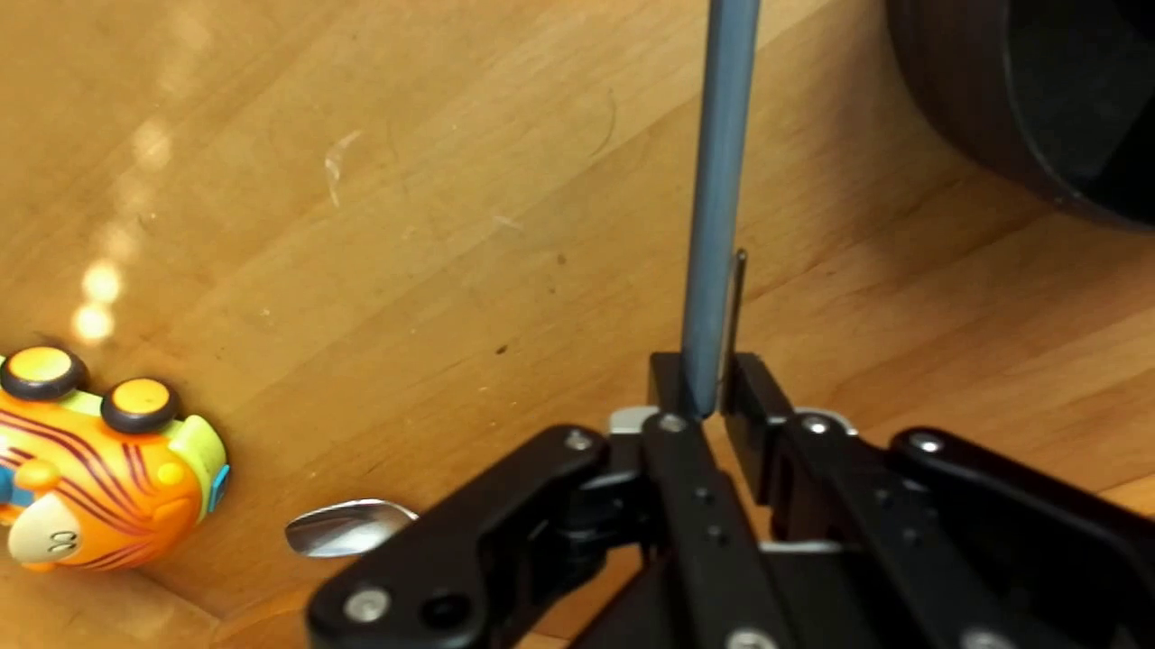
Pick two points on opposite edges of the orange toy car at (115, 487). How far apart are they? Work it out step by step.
Actual size ≈ 8.8 cm
Edge pixels: (115, 387), (115, 569)
Size in pixels = 569 − 387 = 182 px
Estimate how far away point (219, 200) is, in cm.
26.3
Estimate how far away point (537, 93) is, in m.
0.23
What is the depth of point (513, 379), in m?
0.31
